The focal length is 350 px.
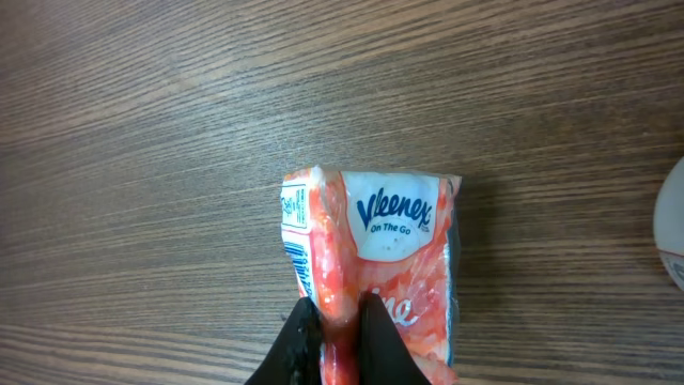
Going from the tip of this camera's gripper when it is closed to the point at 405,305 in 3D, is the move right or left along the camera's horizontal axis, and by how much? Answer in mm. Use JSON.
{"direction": "right", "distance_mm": 19}

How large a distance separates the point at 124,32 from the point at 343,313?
0.659ft

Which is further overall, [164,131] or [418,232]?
[164,131]

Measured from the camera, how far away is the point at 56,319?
22.3 cm

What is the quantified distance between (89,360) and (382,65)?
24.5 cm

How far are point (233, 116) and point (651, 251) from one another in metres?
0.173

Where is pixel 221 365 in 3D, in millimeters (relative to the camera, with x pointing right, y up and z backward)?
(-62, -88, -177)

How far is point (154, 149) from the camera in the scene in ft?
0.610

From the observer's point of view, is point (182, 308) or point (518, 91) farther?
point (182, 308)

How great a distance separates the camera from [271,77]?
0.522 feet

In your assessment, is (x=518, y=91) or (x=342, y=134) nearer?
(x=518, y=91)

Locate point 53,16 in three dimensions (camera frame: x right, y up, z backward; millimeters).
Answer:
(-177, 108, -210)

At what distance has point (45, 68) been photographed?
0.707ft

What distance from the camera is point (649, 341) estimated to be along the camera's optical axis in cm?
11.4

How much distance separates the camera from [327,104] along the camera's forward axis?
0.150 metres

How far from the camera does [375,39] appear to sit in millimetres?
141

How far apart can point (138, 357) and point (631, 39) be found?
0.890 ft

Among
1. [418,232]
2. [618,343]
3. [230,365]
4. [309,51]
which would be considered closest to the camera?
[418,232]

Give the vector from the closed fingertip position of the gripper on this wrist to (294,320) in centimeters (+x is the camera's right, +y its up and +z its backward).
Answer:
(-1.0, 0.5, 1.6)

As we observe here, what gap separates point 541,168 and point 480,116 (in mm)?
28

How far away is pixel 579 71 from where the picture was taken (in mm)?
117

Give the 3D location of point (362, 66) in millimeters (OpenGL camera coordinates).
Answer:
(8, 52, -144)

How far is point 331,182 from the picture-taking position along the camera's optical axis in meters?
0.084

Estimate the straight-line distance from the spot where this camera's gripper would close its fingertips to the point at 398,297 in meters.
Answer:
0.017

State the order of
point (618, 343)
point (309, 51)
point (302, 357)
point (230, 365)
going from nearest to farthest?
point (302, 357) → point (618, 343) → point (309, 51) → point (230, 365)

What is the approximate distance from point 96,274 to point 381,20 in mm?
213

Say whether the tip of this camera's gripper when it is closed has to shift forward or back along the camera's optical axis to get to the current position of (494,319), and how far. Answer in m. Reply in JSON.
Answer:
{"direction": "forward", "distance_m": 0.035}
